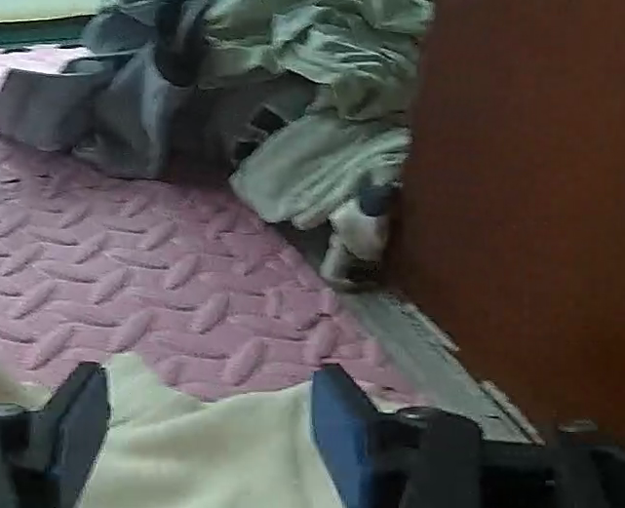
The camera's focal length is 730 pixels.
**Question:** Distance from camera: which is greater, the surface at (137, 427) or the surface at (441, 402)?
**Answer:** the surface at (441, 402)

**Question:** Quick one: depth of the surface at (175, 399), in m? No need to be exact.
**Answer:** 0.26 metres

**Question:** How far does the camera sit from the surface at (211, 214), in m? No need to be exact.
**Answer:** 0.41 metres

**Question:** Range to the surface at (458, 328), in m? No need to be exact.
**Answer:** 0.33 metres

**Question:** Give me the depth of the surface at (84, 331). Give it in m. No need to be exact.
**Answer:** 0.31 metres

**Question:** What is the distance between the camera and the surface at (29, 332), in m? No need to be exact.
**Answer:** 0.30 metres

